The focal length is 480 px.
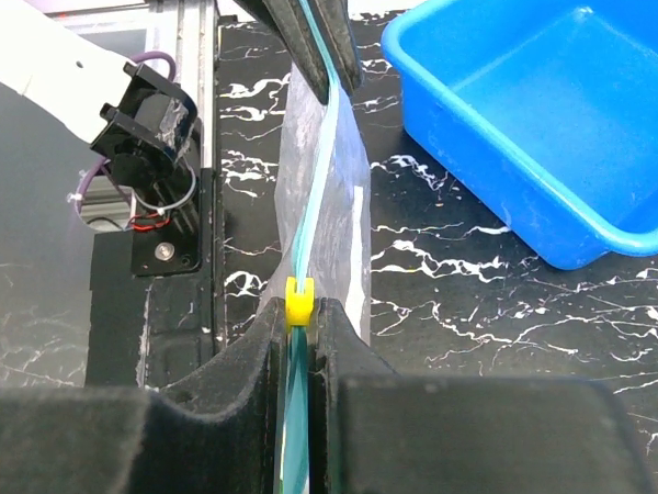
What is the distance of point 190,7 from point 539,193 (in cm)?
52.8

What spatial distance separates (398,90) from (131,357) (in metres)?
0.421

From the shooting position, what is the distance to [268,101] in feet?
1.883

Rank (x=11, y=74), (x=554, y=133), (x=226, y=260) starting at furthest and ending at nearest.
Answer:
(x=554, y=133) > (x=226, y=260) > (x=11, y=74)

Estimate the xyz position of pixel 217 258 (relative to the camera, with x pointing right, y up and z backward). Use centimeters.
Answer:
(-11.4, -1.2, -48.6)

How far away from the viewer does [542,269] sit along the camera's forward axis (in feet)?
1.558

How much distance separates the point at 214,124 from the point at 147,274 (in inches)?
7.91

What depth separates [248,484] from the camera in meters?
0.063

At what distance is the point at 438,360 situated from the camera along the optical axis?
0.437 metres

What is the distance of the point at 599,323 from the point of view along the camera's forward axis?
0.450 m

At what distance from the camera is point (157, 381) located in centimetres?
43.1

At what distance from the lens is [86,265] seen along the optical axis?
1.588ft

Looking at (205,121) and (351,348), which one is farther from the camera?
(205,121)

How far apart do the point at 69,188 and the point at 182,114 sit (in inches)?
7.97

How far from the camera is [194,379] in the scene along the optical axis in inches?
3.37

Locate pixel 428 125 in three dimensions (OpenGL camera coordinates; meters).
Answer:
(0.102, 0.124, -0.488)

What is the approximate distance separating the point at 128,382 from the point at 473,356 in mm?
316

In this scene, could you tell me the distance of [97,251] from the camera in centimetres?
48.8

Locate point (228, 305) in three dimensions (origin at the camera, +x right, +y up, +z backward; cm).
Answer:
(-9.7, -5.7, -46.2)

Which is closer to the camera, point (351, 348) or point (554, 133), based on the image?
point (351, 348)

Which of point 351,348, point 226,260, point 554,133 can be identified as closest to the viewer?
point 351,348

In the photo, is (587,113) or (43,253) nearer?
(43,253)

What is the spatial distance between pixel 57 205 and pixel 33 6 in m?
0.329
